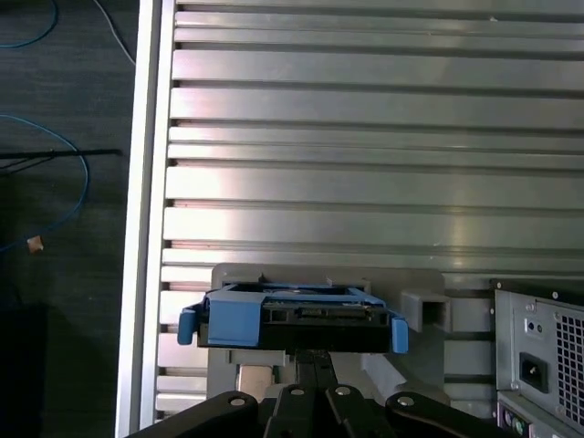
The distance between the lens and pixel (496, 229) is 346 mm.
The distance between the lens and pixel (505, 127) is 354 mm.
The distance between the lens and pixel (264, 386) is 316 mm.
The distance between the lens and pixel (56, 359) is 1136 mm.
